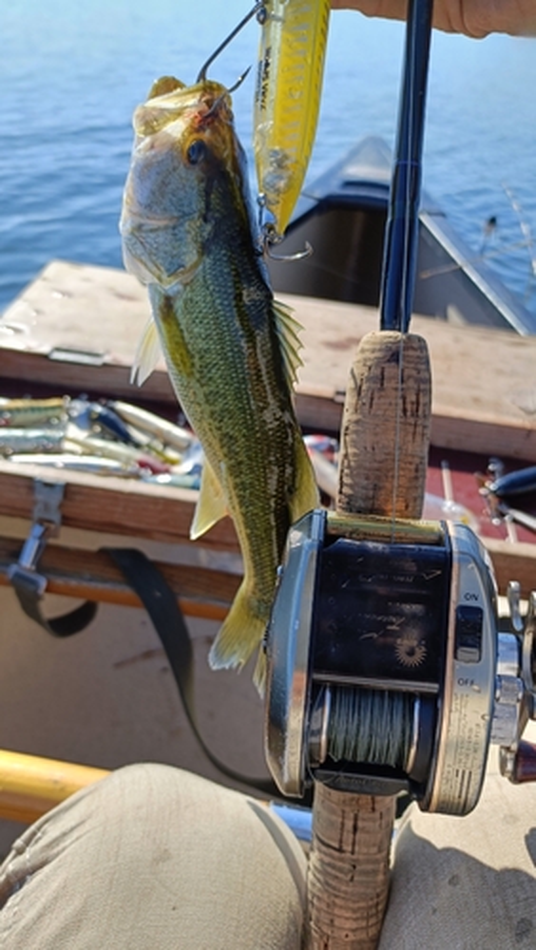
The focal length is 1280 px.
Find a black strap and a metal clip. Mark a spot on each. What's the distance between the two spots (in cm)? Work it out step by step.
Black strap: at (175, 646), depth: about 83.1 cm
Metal clip: at (40, 531), depth: about 84.5 cm
Gap across the image: about 11.7 cm
Depth gap = 84.5 - 83.1 = 1.4 cm
Distance = sqrt(gap across the image^2 + depth gap^2) = sqrt(11.7^2 + 1.4^2) = 11.8 cm
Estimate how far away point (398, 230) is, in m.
0.53
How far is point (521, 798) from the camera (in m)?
0.58
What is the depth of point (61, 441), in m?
0.98
